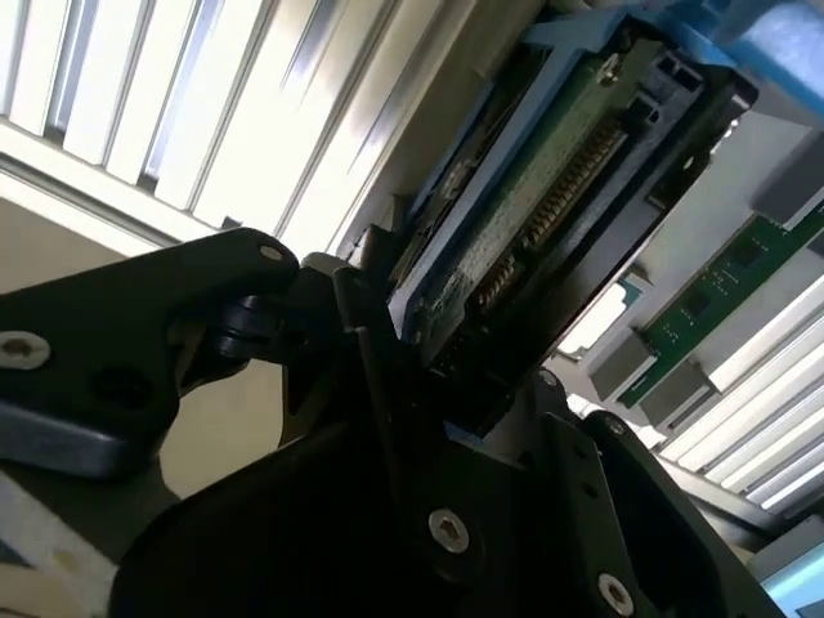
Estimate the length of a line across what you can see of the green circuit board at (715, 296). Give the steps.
True size ≈ 2.1 cm
Edge pixels: (698, 277), (730, 312)
Apparent size = √((730 - 698)² + (312 - 277)²) = 47 px
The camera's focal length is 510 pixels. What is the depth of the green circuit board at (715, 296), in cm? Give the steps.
Distance from the camera = focal length × true size / apparent size = 510 × 2.1 / 47 = 22.8 cm
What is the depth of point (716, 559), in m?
0.09
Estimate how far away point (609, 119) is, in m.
0.09
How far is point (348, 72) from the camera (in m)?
0.21
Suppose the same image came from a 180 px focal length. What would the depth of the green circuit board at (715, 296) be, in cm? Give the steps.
Distance from the camera = focal length × true size / apparent size = 180 × 2.1 / 47 = 8.0 cm
